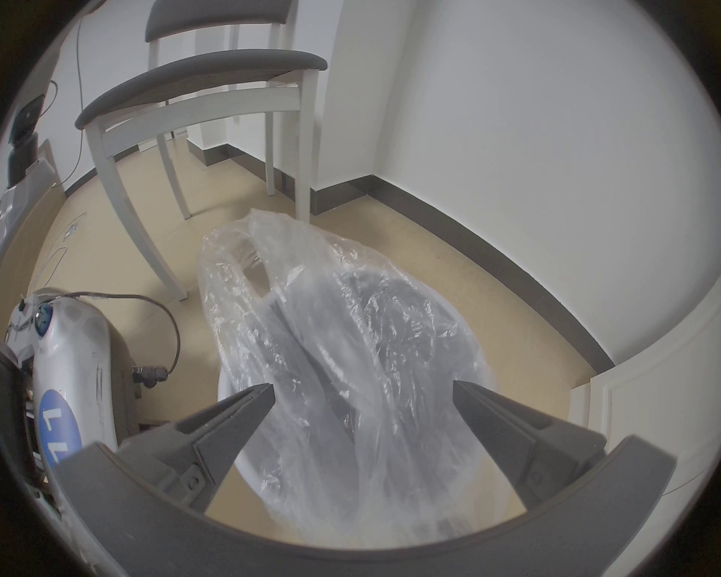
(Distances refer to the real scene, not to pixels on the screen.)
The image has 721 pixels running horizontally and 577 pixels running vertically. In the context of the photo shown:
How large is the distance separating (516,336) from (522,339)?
27 mm

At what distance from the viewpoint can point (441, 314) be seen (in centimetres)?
18.6

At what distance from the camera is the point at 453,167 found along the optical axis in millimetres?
519

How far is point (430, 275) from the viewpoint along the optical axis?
22.20 inches

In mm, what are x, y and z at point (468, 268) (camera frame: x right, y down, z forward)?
(378, -70, 625)

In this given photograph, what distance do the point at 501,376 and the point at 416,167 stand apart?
692 millimetres

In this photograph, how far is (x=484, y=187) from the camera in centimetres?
49.5

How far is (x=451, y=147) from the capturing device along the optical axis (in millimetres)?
484

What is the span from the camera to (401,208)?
2.369ft

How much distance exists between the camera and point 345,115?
1.426ft

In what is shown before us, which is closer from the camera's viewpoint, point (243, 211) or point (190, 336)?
point (190, 336)

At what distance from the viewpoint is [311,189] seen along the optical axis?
57.1 centimetres

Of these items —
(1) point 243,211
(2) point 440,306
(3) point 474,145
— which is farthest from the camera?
(1) point 243,211

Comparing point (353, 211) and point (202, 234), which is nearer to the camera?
point (202, 234)

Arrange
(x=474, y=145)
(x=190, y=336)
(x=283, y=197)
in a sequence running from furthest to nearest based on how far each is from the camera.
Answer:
(x=283, y=197)
(x=474, y=145)
(x=190, y=336)

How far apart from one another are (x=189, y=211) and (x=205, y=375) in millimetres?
605

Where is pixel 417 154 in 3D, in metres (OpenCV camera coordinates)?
(0.196, -0.451, 0.566)

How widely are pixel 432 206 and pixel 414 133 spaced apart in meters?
0.260

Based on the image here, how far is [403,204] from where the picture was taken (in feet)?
2.329

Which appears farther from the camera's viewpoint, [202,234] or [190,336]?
[202,234]

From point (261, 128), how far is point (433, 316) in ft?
2.908

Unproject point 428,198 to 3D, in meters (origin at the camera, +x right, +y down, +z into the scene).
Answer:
(0.245, -0.321, 0.640)

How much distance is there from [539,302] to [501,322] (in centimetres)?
22.1
